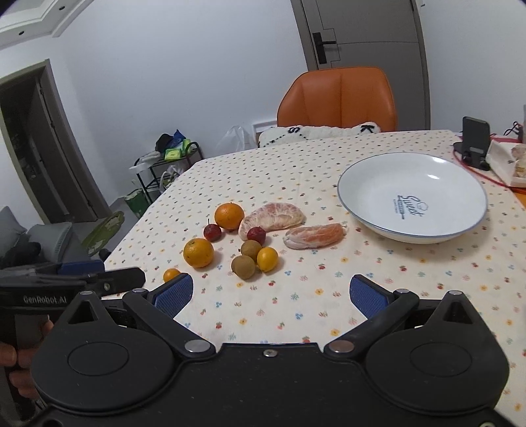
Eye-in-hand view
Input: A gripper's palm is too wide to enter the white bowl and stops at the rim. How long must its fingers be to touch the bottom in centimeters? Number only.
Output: 3
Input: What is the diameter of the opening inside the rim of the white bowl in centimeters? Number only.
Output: 19
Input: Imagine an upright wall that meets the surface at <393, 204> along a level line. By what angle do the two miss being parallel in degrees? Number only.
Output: 89
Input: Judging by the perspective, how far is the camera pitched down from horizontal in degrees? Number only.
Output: 32
